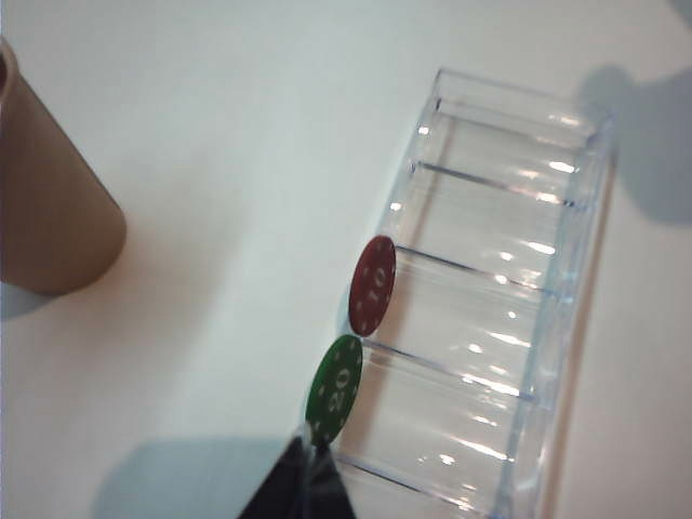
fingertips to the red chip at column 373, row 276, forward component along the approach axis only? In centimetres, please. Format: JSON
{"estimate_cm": 9}
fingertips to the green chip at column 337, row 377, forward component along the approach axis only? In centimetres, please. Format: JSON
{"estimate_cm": 6}
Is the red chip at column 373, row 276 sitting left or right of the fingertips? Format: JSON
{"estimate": "right"}
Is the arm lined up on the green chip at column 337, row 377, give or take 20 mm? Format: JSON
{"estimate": false}
